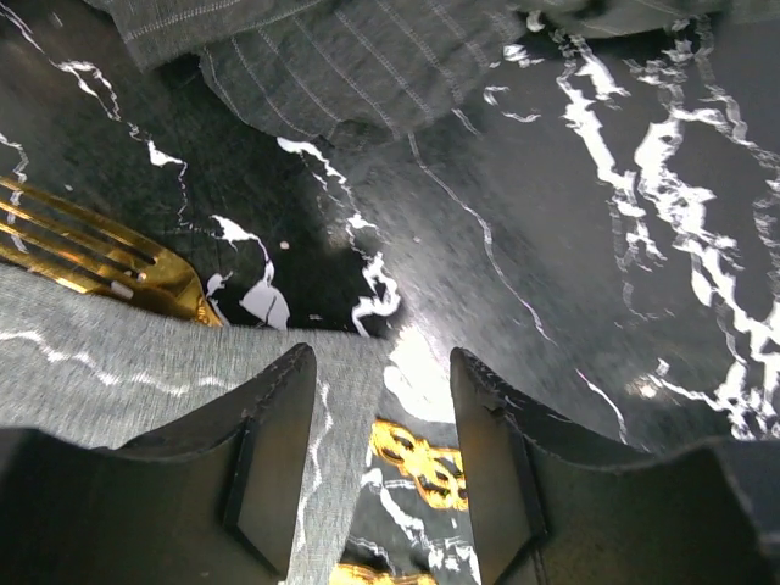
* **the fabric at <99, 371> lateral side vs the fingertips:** left
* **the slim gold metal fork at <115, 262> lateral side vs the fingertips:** left
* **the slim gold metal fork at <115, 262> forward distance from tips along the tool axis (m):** 0.032
